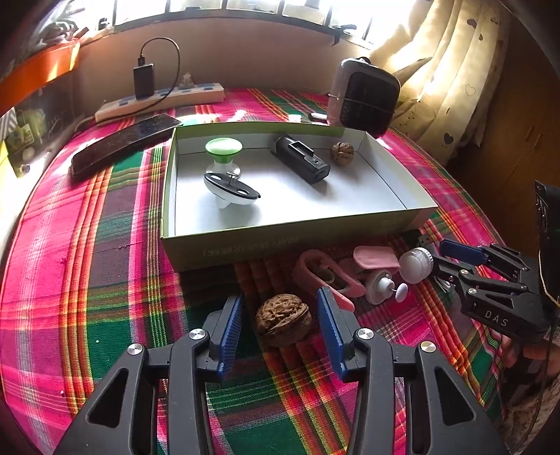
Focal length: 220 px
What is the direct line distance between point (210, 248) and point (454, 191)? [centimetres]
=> 43.6 centimetres
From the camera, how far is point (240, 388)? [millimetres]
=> 95 millimetres
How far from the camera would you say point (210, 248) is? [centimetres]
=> 11.7 centimetres
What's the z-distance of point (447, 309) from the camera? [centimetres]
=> 14.7 centimetres
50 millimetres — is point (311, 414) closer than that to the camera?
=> No
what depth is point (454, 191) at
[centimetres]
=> 31.0 centimetres
